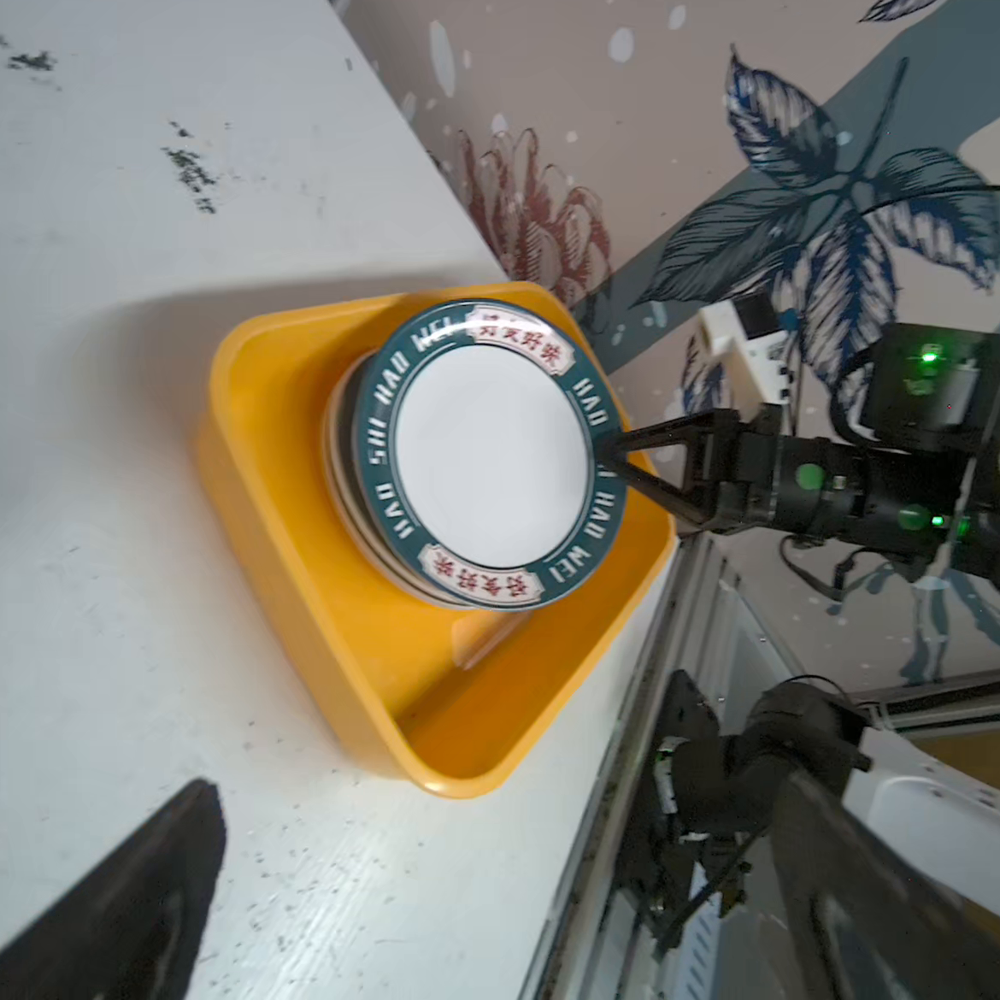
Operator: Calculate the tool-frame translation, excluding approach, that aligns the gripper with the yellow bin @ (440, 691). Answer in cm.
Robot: left: 3.2 / down: 18.7
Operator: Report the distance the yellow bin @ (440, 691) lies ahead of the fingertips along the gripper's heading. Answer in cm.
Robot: 20.5
